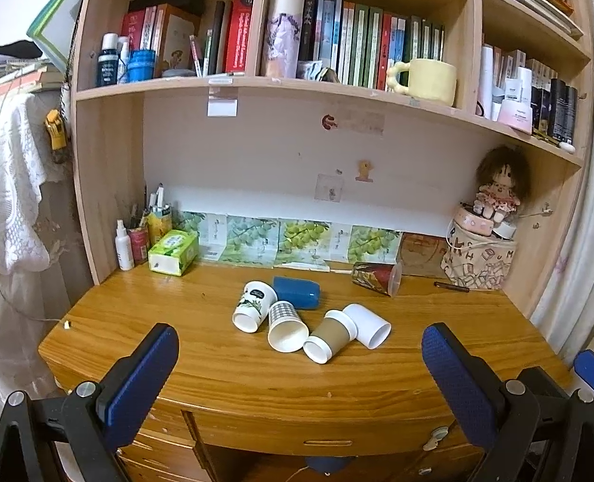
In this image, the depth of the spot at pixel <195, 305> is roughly 592 mm.
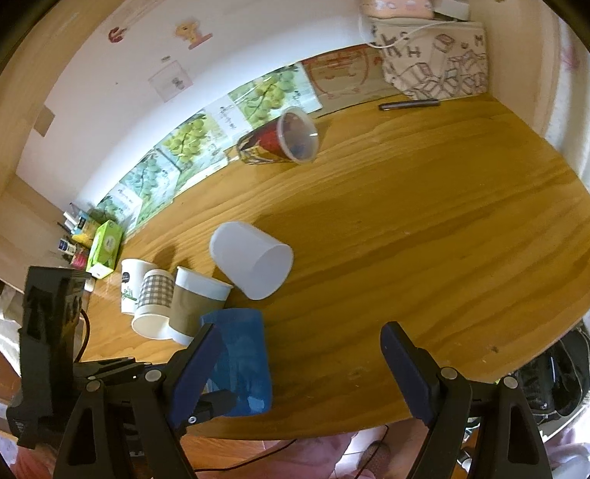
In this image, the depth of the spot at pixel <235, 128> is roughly 476 mm.
